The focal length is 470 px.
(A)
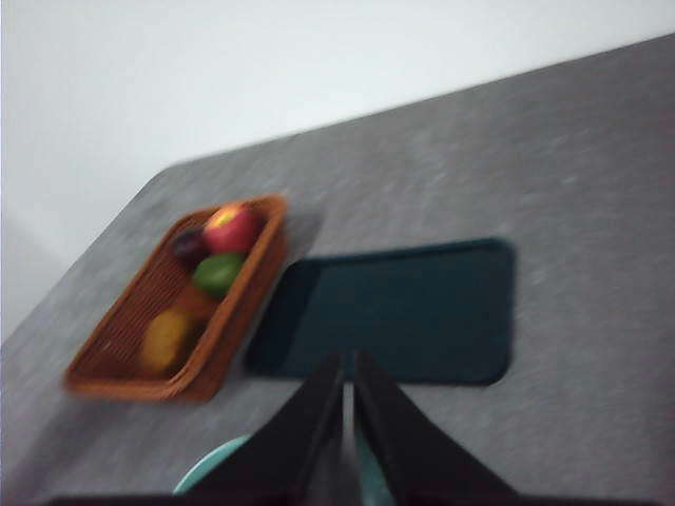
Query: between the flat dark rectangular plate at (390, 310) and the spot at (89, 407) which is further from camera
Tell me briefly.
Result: The spot at (89, 407) is farther.
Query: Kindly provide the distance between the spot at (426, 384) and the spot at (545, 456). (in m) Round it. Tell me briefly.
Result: roughly 0.10m
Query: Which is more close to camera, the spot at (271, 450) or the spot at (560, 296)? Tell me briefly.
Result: The spot at (271, 450) is nearer the lens.
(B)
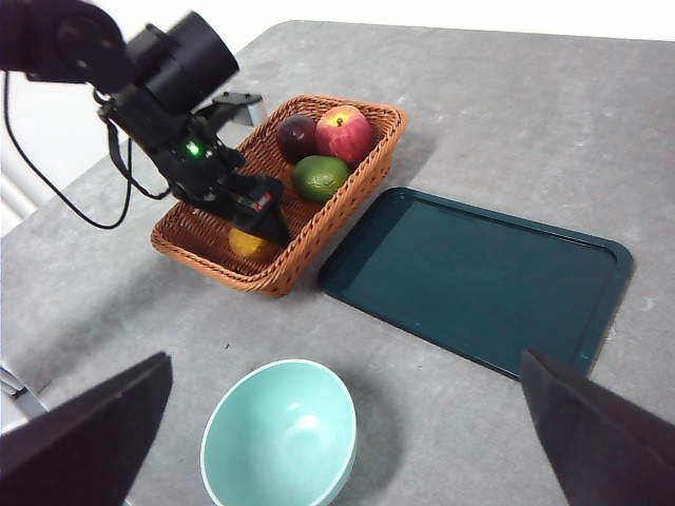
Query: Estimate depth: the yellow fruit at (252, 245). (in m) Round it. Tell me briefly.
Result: Roughly 0.51m.
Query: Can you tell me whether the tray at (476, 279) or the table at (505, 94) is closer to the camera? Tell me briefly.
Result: The tray sits closer.
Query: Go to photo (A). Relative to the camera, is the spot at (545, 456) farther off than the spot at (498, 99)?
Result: no
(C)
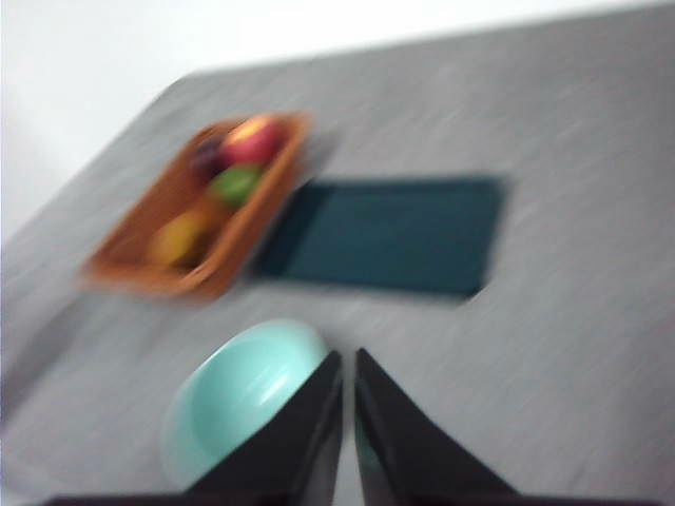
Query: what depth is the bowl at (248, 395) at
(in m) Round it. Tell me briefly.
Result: The bowl at (248, 395) sits about 0.44m away.
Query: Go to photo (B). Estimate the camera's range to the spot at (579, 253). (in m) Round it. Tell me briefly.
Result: About 0.44m.
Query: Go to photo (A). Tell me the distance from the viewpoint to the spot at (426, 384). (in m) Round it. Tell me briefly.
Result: It's roughly 0.39m from the lens.
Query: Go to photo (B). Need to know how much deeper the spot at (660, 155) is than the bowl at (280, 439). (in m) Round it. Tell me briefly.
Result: 0.09m farther.
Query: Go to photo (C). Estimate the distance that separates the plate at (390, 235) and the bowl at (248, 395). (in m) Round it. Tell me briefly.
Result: They're about 0.22m apart.
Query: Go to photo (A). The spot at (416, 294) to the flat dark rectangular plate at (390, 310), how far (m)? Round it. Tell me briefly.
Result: Close to 0.03m.
